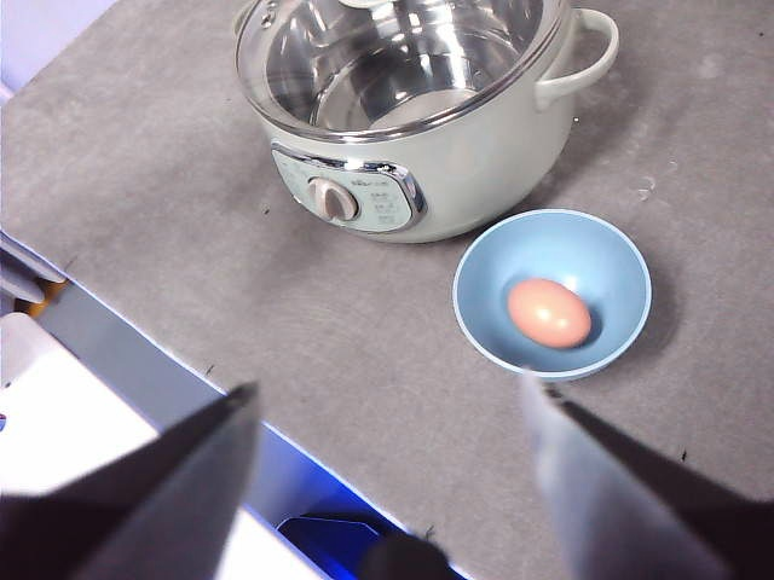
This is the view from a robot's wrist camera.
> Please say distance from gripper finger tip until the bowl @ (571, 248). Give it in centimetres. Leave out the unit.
28.2
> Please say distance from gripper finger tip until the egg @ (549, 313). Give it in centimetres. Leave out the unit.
24.6
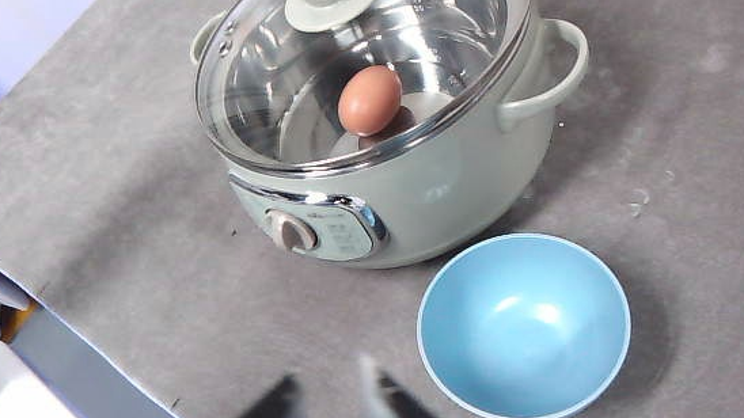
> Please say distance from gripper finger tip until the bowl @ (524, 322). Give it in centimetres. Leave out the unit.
29.7
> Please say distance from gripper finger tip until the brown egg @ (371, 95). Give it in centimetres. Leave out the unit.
35.4
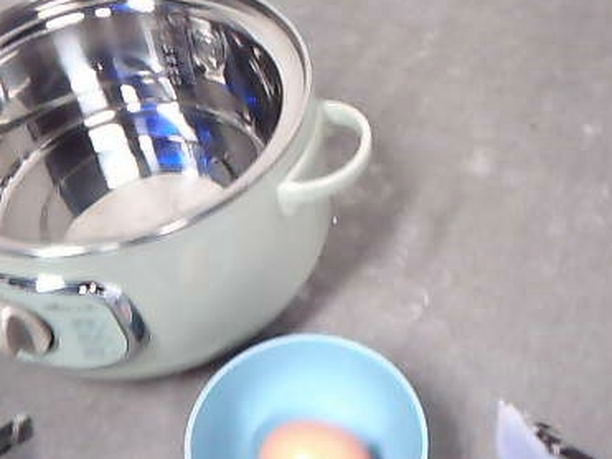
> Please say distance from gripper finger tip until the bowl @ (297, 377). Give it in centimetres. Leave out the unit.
27.9
